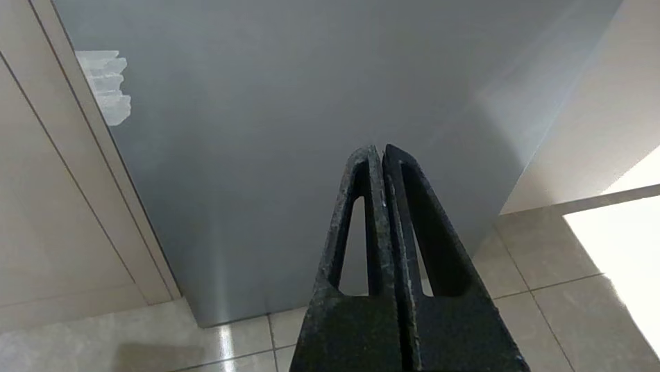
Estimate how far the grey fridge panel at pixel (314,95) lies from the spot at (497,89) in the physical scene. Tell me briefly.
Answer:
Looks like 9.4 in.
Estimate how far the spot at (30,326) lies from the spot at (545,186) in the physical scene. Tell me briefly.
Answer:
Looks like 42.8 in.
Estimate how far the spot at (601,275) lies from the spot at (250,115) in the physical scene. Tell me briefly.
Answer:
Looks like 37.8 in.
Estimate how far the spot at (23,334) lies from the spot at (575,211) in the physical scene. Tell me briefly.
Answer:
Looks like 52.1 in.
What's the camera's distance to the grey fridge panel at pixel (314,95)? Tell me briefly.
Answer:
19.4 in from the camera.
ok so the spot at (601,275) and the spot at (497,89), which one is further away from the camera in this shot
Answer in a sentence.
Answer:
That's the spot at (601,275).
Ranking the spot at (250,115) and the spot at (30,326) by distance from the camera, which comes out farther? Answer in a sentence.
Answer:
The spot at (30,326) is more distant.
